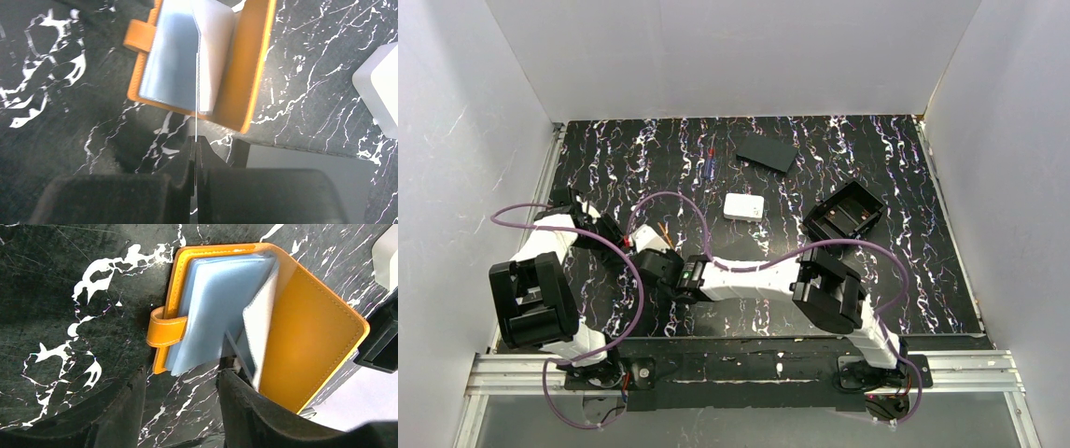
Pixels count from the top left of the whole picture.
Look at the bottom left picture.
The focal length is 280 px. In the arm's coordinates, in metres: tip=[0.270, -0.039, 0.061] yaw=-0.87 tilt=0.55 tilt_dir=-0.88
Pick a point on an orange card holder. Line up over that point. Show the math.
Orange card holder: at (311, 332)
Where the gripper would land: (149, 327)
Gap right in the image ≈ 0.088 m
Gap up in the image ≈ -0.009 m
Image right, in the arm's axes = (cos(yaw), sin(yaw)) = (cos(-0.87), sin(-0.87)) = (0.645, -0.764)
Image up, in the arm's axes = (-sin(yaw), cos(yaw)) = (0.764, 0.645)
Move = gap right × image right + gap up × image up = 0.088 × (0.645, -0.764) + (-0.009) × (0.764, 0.645) = (0.050, -0.073) m
Target = tip + move = (0.270, -0.039) + (0.050, -0.073) = (0.320, -0.112) m
Length of the move = √(0.050² + (-0.073)²) = 0.088 m
Lined up before the move (within 0.02 m)? 0.088 ≥ 0.02, so no
